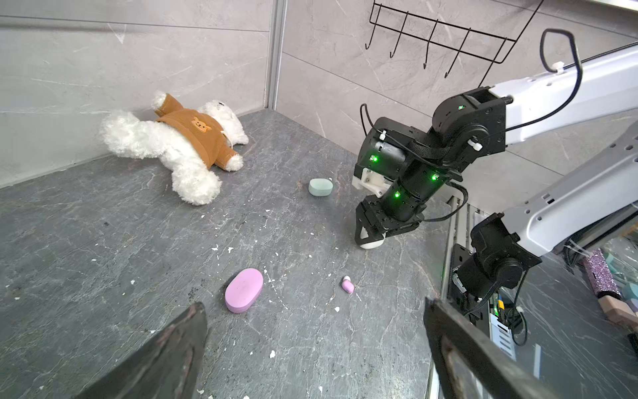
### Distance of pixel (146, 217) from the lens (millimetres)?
394 millimeters.

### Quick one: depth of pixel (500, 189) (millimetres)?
631 millimeters.

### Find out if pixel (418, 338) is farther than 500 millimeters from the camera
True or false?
False.

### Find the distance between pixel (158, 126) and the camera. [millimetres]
413 millimeters.

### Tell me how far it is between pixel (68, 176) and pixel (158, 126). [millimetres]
191 millimeters.

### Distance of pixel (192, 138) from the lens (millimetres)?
452 millimeters.

